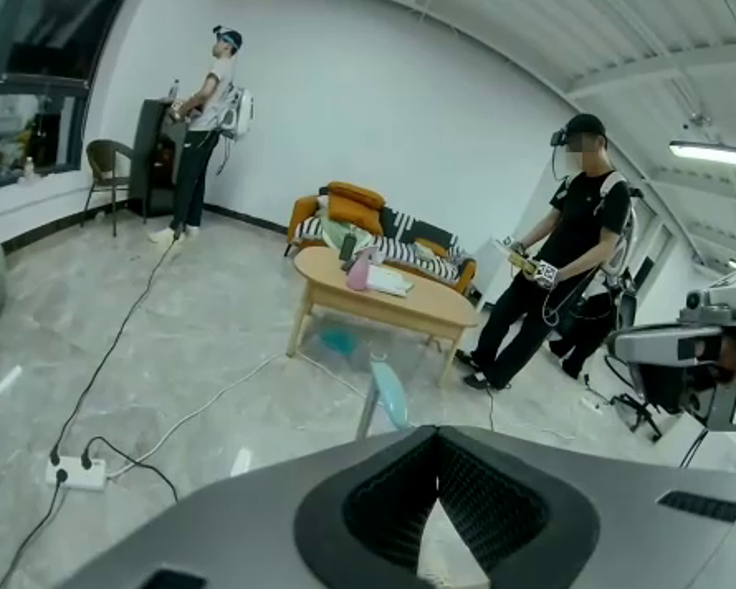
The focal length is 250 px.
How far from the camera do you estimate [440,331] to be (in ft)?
3.891

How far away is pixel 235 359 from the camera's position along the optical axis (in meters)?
1.116

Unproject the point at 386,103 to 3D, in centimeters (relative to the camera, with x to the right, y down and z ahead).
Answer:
(9.4, -196.2, 225.3)

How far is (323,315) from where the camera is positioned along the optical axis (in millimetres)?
1661

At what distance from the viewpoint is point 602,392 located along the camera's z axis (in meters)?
1.702

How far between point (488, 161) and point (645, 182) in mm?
3428

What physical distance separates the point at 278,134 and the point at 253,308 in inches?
75.42

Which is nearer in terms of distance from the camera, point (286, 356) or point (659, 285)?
point (286, 356)

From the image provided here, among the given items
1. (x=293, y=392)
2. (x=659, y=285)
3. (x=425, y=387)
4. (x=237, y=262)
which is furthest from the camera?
(x=659, y=285)

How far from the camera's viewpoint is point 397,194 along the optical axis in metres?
2.621

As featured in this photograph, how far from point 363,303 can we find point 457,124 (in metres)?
2.413

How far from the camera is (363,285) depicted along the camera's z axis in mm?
1099

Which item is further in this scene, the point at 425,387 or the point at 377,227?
the point at 377,227

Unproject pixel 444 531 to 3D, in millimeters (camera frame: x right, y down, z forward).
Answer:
(215, 830, 634)

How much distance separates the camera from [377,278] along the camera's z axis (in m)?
1.226

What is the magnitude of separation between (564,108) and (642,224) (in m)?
2.881

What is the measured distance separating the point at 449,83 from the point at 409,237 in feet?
5.794

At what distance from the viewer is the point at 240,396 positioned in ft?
3.151

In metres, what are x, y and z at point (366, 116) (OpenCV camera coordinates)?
(-0.093, -1.812, 2.310)

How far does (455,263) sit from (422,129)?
1483 millimetres

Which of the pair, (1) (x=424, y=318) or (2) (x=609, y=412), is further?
(2) (x=609, y=412)

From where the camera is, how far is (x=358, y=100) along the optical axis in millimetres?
2243

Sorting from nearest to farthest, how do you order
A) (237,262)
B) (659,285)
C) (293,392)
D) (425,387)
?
(293,392), (425,387), (237,262), (659,285)
